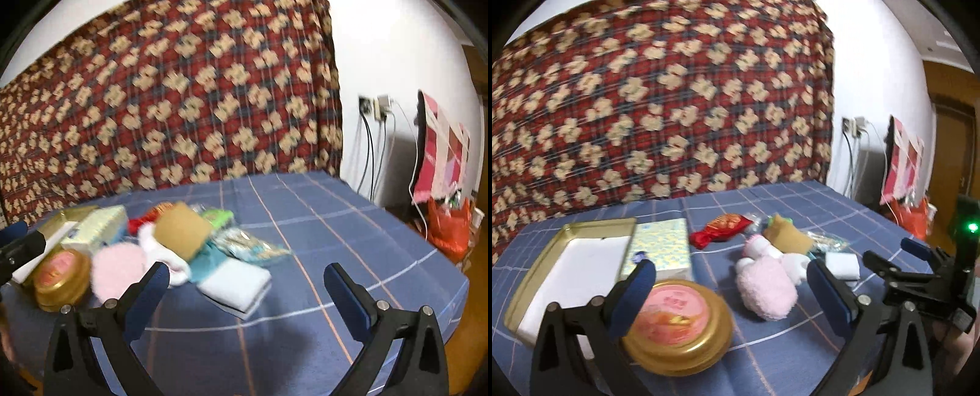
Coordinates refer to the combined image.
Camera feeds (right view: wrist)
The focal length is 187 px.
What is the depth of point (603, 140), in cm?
38.9
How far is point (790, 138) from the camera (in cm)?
62.5
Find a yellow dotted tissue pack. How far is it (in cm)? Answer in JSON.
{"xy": [661, 247], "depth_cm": 24.5}
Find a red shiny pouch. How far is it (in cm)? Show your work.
Pixel: (724, 227)
Endpoints: (714, 219), (726, 240)
Apparent size = √((726 − 714)² + (240 − 219)²) = 24 px
Actual size ≈ 4.6 cm
Distance from the camera = focal length × actual size ÷ apparent size = 187 × 4.6 ÷ 24 = 35.8 cm
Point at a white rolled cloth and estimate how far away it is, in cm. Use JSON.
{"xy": [843, 266], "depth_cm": 23.7}
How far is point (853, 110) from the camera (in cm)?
68.6
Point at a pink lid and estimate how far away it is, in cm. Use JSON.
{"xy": [675, 317], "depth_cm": 14.9}
